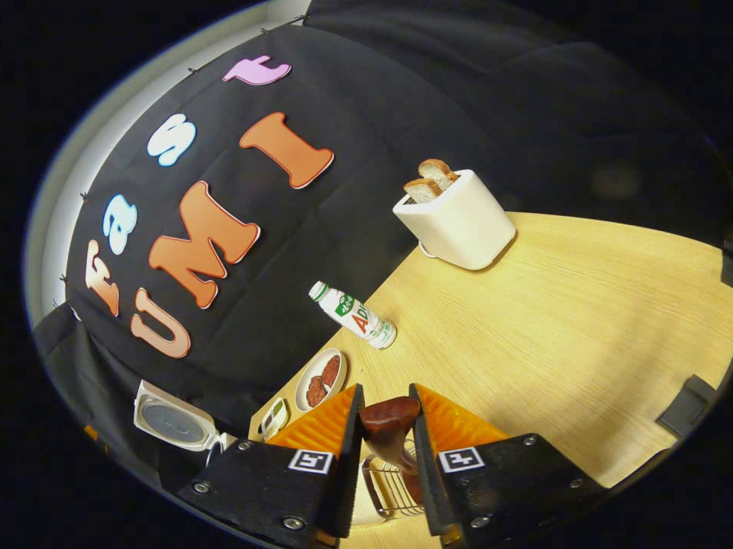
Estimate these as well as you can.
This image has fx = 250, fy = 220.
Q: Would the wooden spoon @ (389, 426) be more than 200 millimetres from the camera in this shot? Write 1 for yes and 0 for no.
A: 0
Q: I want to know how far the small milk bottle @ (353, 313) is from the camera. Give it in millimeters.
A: The small milk bottle @ (353, 313) sits about 401 millimetres away.
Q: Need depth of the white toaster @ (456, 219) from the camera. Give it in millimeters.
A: It's about 309 millimetres away.
